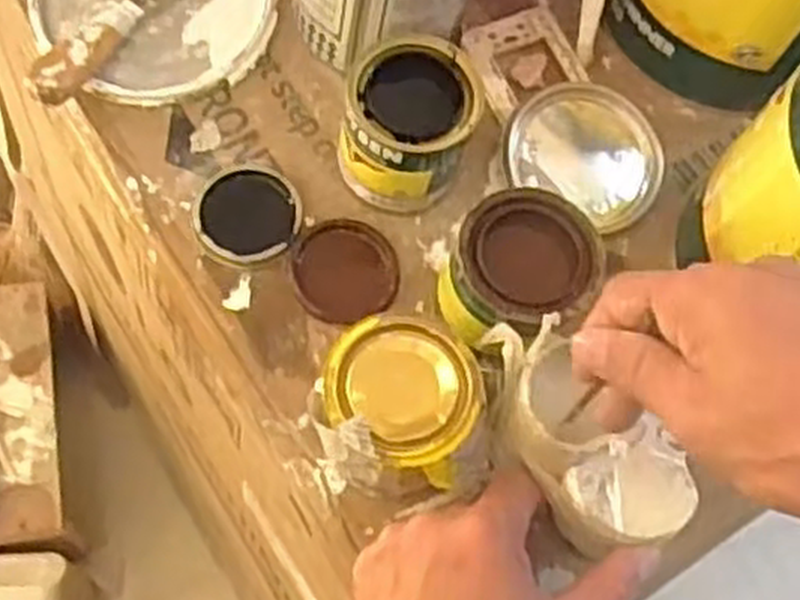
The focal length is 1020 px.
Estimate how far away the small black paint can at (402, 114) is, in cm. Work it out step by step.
Endpoints: (412, 36), (412, 212)
Physical span ≈ 9.9 cm
Apparent span = 212 - 36 = 176 px
Distance from the camera = focal length × physical span / apparent span = 1020 × 9.9 / 176 = 57.4 cm
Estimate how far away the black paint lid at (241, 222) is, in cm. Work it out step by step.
Endpoints: (192, 217), (302, 217)
Physical span ≈ 6.3 cm
Apparent span = 302 - 192 = 110 px
Distance from the camera = focal length × physical span / apparent span = 1020 × 6.3 / 110 = 58.4 cm
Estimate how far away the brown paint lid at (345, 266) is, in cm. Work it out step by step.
Endpoints: (291, 271), (400, 271)
Physical span ≈ 6.1 cm
Apparent span = 400 - 291 = 109 px
Distance from the camera = focal length × physical span / apparent span = 1020 × 6.1 / 109 = 57.1 cm
